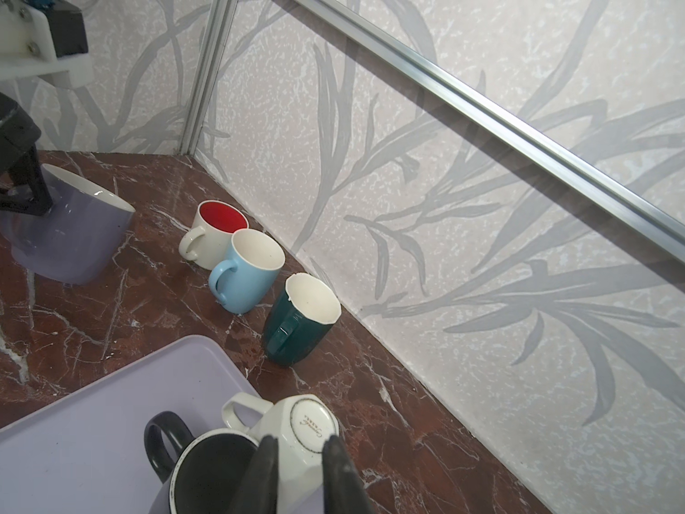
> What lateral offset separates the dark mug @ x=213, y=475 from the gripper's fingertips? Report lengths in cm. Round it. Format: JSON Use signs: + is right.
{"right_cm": -6}
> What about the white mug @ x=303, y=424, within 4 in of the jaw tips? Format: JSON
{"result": false}
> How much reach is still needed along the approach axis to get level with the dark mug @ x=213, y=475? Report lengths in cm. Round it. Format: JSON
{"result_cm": 8}
